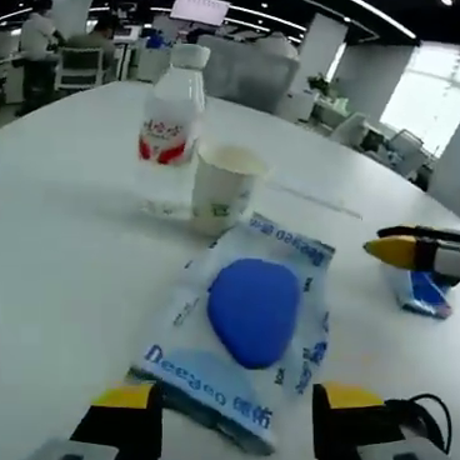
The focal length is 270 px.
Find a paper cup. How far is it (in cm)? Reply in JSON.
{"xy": [223, 188], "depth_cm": 24.4}
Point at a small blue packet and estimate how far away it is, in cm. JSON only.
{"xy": [424, 294], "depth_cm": 30.6}
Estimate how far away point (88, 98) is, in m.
0.52
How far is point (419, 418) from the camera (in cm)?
18.0
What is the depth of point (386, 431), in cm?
6.4
